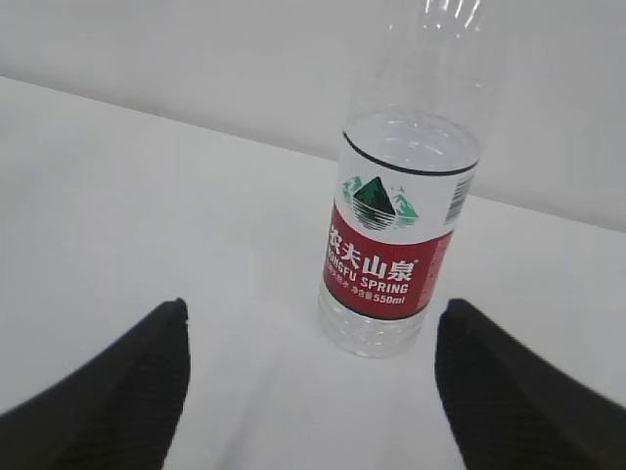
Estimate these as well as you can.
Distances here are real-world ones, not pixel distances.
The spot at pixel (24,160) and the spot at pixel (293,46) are 24.8 centimetres apart.
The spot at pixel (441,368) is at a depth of 11.8 centimetres.
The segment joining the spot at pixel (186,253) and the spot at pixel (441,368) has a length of 24.7 centimetres.
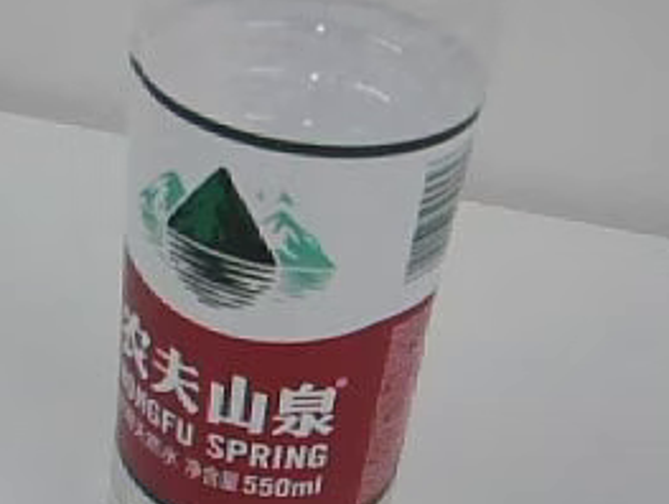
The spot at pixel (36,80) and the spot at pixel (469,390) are 21.3 centimetres apart.
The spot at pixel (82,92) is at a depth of 46.7 centimetres.
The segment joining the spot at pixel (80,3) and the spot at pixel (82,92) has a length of 3.5 centimetres.
